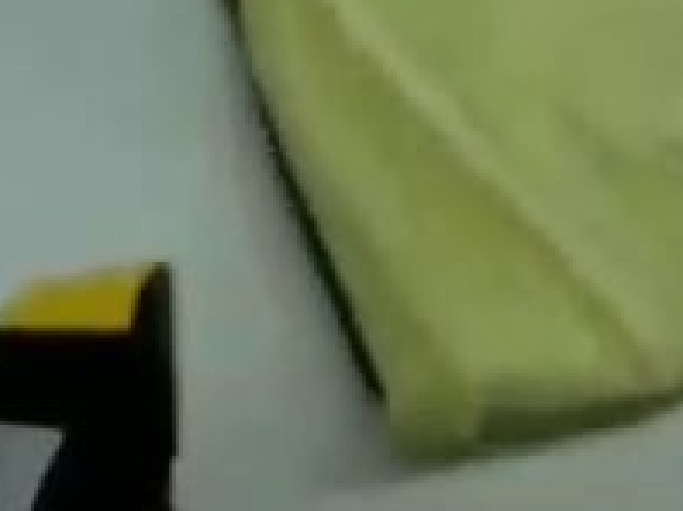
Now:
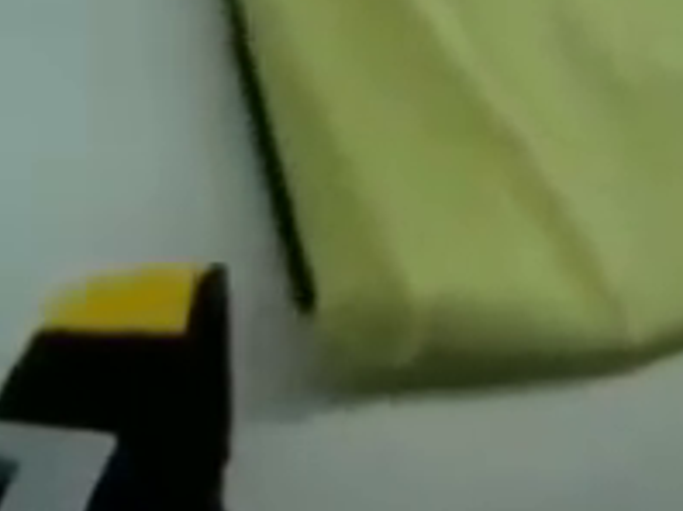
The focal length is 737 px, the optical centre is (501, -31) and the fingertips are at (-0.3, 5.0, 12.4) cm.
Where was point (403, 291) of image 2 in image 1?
[458, 377]
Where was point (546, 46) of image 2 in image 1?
[555, 135]
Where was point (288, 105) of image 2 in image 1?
[336, 230]
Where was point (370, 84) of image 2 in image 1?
[403, 199]
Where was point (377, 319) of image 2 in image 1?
[440, 404]
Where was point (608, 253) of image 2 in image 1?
[635, 316]
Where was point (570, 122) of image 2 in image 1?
[586, 203]
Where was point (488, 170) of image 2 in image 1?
[519, 259]
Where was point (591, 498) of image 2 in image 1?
out of view
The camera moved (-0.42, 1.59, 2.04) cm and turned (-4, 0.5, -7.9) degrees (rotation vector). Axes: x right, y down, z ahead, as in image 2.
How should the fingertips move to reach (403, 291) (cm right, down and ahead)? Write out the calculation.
In image 1: (458, 377)
Lens distortion: too large to triangulate
Estimated depth ≈ 13.4 cm
Right of the camera ≈ -1.9 cm
Down from the camera ≈ 6.3 cm
From the fingertips = (right, down, depth) - fingertips = (-1.9, 6.3, 13.4) - (-0.3, 5.0, 12.4) = (-1.6, 1.3, 1.0) cm
Between the fingers? maybe
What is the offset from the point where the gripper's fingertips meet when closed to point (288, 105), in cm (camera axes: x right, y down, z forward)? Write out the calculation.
In image 1: (336, 230)
Lens distortion: too large to triangulate
Estimated depth ≈ 15.1 cm
Right of the camera ≈ -4.6 cm
Down from the camera ≈ 2.9 cm
From the fingertips = (right, down, depth) - fingertips = (-4.6, 2.9, 15.1) - (-0.3, 5.0, 12.4) = (-4.3, -2.1, 2.7) cm
Between the fingers? no
